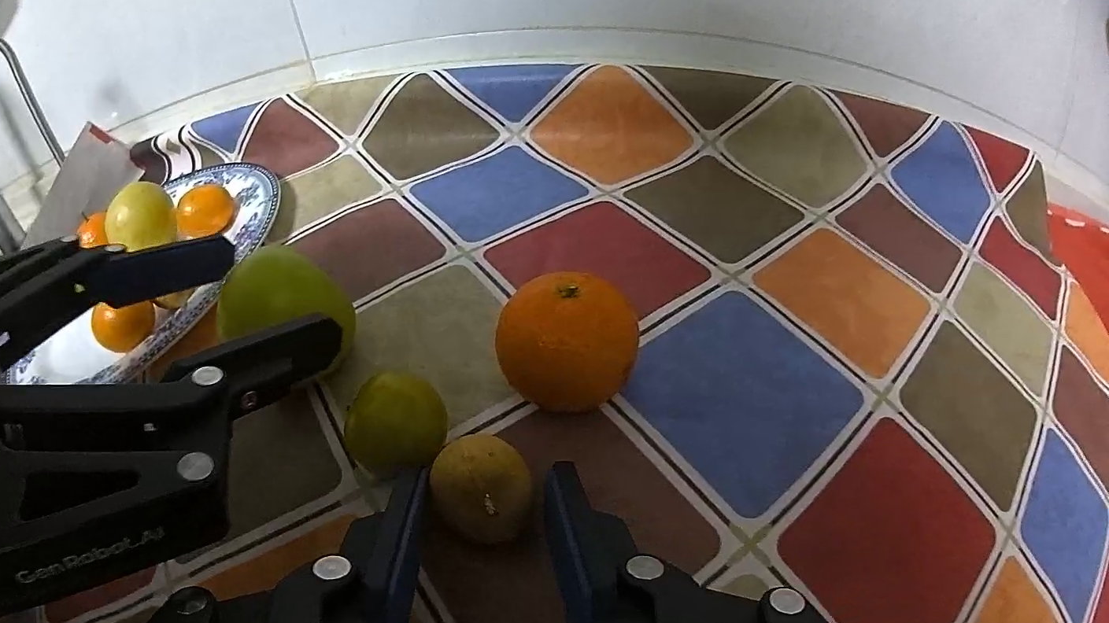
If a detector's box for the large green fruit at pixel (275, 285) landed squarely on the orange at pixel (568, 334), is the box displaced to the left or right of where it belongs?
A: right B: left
A
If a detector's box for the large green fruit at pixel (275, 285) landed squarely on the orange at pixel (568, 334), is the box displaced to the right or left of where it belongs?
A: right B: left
A
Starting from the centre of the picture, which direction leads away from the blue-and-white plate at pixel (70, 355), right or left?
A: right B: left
A
